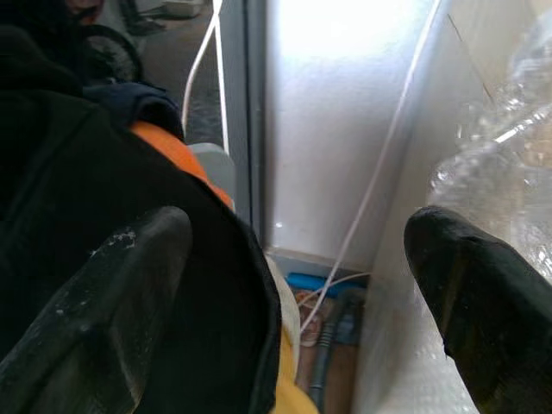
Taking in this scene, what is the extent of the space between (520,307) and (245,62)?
28.60 inches

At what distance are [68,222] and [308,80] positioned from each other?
70.5 centimetres

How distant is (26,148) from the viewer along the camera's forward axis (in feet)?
0.36

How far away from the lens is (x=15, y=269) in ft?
0.32

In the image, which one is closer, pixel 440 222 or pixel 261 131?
pixel 440 222

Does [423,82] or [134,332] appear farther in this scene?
[423,82]

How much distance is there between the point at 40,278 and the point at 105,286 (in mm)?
55

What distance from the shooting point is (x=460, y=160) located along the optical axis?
213 mm

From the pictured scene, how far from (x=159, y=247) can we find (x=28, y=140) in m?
0.07

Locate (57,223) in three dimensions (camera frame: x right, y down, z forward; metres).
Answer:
(-0.069, 0.005, 0.108)

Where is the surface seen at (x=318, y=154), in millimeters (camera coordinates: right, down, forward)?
(91, -122, 838)

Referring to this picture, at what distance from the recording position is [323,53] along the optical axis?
2.320 ft

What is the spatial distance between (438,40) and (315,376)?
73.3 cm

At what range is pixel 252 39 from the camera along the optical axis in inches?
27.00

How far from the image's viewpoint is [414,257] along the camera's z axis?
0.321ft

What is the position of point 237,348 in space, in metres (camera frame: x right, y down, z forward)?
(-0.016, 0.054, 0.134)

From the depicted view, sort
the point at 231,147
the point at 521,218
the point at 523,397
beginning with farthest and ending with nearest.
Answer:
1. the point at 231,147
2. the point at 521,218
3. the point at 523,397

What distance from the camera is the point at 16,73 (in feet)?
0.44

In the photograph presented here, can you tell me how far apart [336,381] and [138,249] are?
871mm

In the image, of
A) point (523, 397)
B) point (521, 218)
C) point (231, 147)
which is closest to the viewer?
point (523, 397)

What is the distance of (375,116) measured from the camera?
0.74 m

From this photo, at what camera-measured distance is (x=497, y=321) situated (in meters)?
0.07

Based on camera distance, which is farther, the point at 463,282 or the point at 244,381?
the point at 244,381
